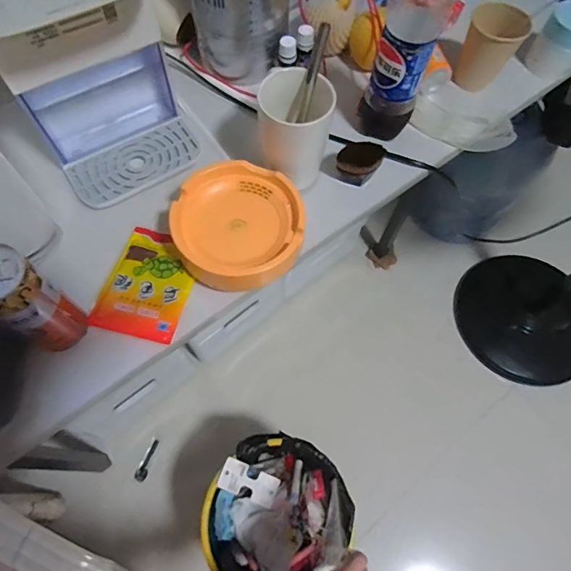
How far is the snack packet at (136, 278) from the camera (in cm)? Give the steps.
Opposite edges: (166, 234), (127, 335)
Actual size parallel to the image plane ≈ 11.9 cm
Size in pixels = √((166 - 127)² + (335 - 234)²) = 108 px
Focal length ≈ 440 px
Distance from the camera = focal length × actual size / size in pixels = 440 × 11.9 / 108 = 48.5 cm
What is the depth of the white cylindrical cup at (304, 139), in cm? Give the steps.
Opposite edges: (323, 76), (297, 189)
Actual size parallel to the image plane ≈ 12.9 cm
Size in pixels = √((323 - 297)² + (189 - 76)²) = 116 px
Distance from the camera = focal length × actual size / size in pixels = 440 × 12.9 / 116 = 48.9 cm
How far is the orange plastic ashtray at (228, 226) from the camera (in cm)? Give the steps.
Opposite edges: (168, 226), (305, 226)
Actual size parallel to the image plane ≈ 15.0 cm
Size in pixels = 305 - 168 = 137 px
Distance from the camera = focal length × actual size / size in pixels = 440 × 15.0 / 137 = 48.2 cm
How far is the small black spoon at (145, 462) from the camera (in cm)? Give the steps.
Opposite edges: (158, 439), (137, 481)
Actual size parallel to the image plane ≈ 11.4 cm
Size in pixels = √((158 - 137)² + (481 - 439)²) = 47 px
Distance from the camera = focal length × actual size / size in pixels = 440 × 11.4 / 47 = 106.7 cm
